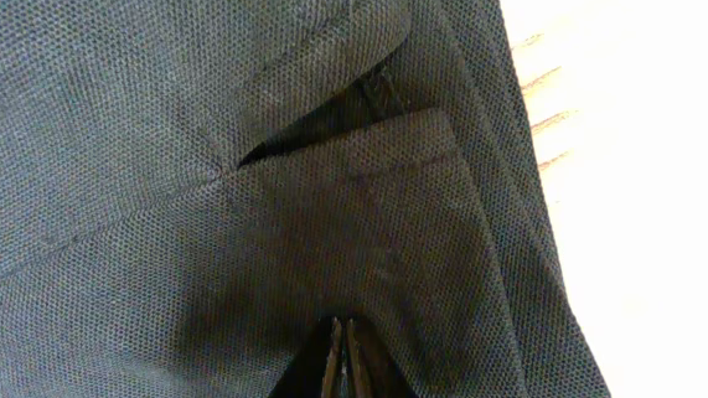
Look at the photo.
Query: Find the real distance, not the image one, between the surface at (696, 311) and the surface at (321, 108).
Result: approx. 0.102 m
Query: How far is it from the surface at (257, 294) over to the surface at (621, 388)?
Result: approx. 0.096 m
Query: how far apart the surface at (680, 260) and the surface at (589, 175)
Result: approx. 0.031 m
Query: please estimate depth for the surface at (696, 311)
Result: approx. 0.099 m
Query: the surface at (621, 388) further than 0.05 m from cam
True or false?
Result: true
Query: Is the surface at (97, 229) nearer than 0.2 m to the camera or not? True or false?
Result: true
